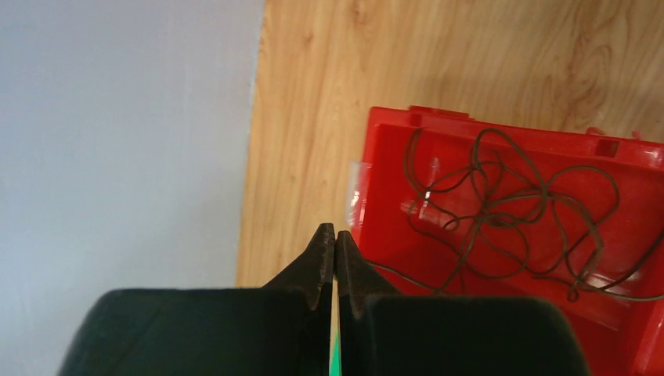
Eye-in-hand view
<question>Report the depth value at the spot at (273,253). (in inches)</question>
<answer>about 17.3 in</answer>
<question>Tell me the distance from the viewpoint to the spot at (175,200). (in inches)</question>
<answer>about 16.1 in</answer>
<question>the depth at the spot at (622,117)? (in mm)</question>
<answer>about 187 mm</answer>
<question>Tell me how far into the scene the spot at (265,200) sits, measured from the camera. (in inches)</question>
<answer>about 17.2 in</answer>
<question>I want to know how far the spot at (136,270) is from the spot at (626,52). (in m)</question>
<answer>about 0.492 m</answer>
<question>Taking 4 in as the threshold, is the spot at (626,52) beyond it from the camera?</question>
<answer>yes</answer>
